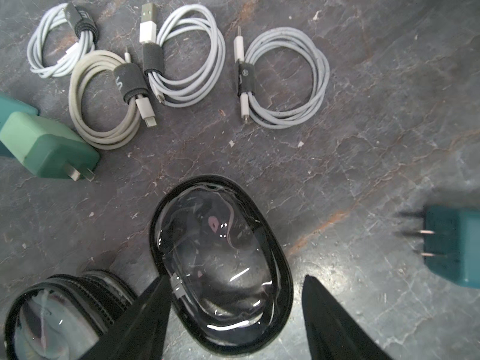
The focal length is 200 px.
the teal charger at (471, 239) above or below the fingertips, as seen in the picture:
Above
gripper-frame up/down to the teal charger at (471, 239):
0.6 cm up
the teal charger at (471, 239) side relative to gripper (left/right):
Right
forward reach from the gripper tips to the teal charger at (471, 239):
2.4 cm
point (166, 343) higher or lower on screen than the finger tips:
Lower
